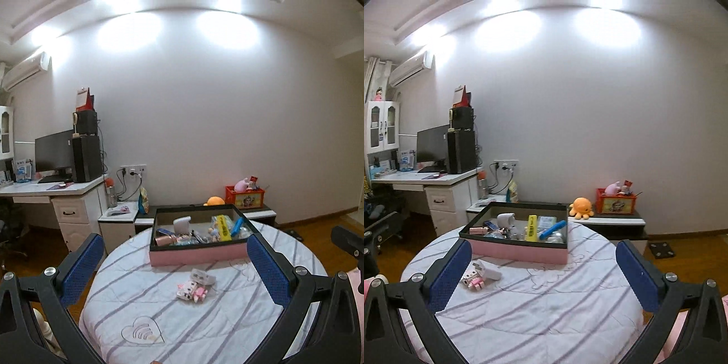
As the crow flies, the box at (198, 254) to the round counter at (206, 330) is 0.6 feet.
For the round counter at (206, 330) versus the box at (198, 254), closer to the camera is the round counter.
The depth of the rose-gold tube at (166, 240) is 1.4 feet.
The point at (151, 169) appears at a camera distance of 5.1 feet.
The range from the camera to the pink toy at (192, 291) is 0.9 feet.
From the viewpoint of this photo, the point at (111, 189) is 4.8 feet away.
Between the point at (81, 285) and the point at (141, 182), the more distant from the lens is the point at (141, 182).
